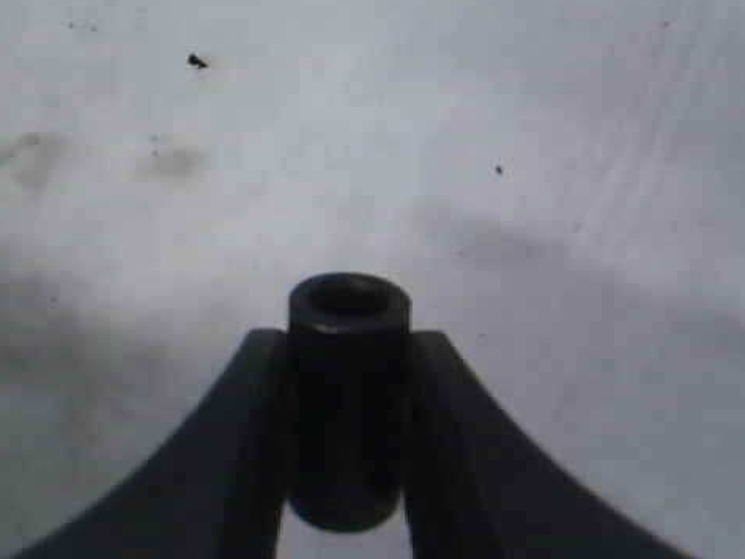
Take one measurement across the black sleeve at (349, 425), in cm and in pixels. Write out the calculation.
Physical size: about 3.6 cm
Endpoints: (349, 273), (349, 531)
Size in pixels = 531 - 273 = 258 px
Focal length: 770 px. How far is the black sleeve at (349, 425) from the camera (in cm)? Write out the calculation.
Distance from the camera = focal length * physical size / size in pixels = 770 * 3.6 / 258 = 10.7 cm
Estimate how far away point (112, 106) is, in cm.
17.3
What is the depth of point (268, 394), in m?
0.095
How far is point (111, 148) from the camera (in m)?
0.174
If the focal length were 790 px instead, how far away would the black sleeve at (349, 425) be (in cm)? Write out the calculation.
Distance from the camera = focal length * physical size / size in pixels = 790 * 3.6 / 258 = 11.0 cm
